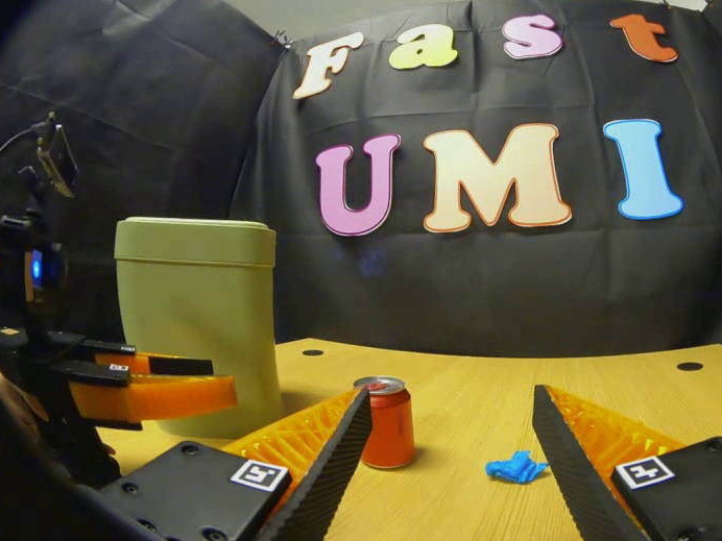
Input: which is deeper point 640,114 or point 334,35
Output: Point 334,35, by depth.
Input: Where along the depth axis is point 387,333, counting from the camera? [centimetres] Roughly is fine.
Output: It's about 91cm away.
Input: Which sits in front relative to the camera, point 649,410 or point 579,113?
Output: Going with point 649,410.
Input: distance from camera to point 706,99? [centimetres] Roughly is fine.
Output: Approximately 38cm.
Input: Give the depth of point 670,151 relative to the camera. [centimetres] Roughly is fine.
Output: 47cm or so.
